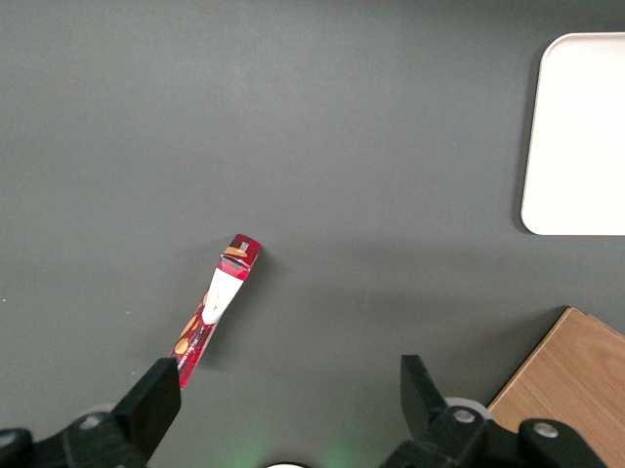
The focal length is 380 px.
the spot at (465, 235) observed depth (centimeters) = 56.4
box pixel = (216, 307)
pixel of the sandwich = not in frame
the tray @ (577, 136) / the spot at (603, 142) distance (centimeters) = 3.7
